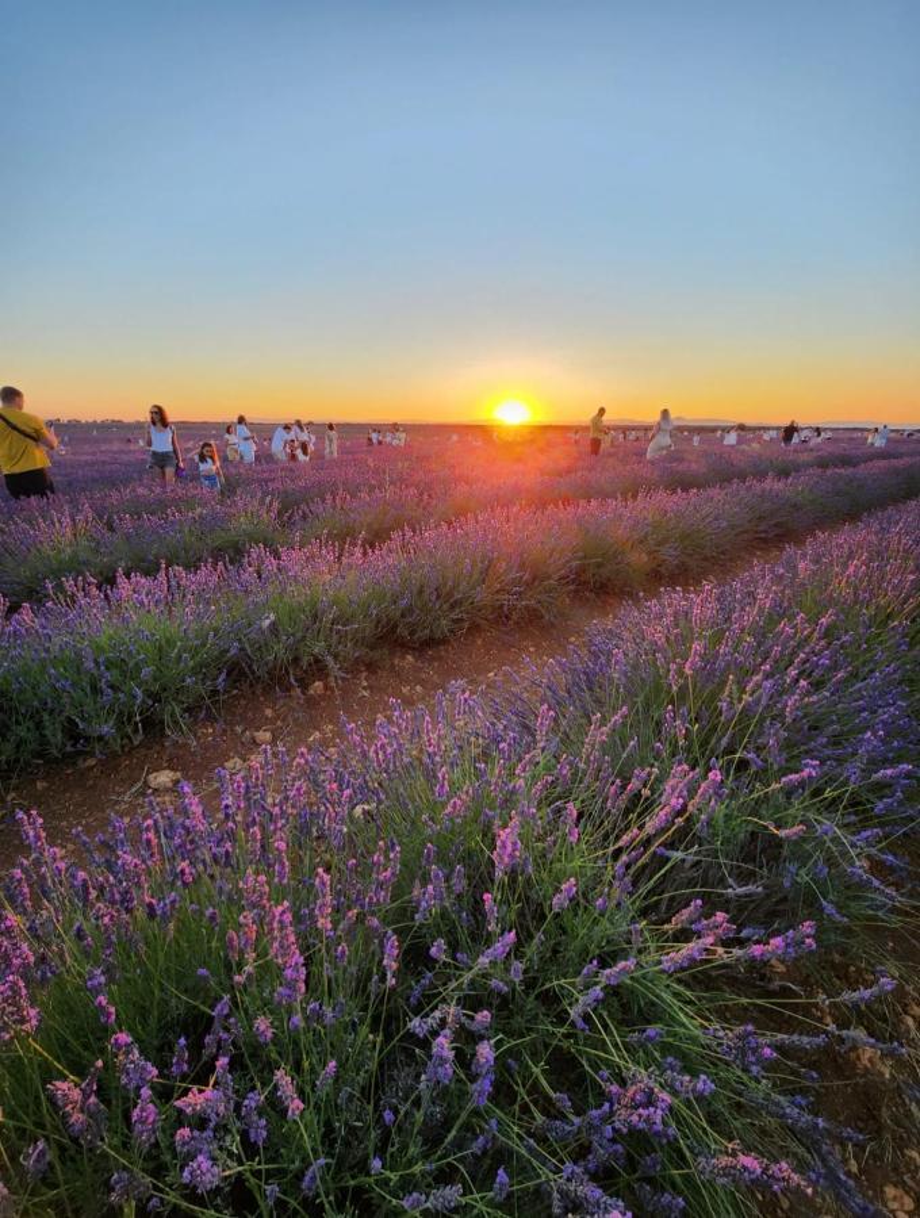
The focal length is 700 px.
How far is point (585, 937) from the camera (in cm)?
49.1
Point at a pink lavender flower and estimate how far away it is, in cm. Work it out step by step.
Location: (751, 1172)
Opposite edges: (697, 1161), (809, 1184)
Size in pixels = √((809 - 697)² + (1184 - 1161)²) = 114 px
Physical size ≈ 7.0 cm
Distance from the camera = focal length × physical size / size in pixels = 700 × 7.0 / 114 = 43.0 cm
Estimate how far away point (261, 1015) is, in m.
0.453
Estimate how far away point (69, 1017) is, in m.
0.464
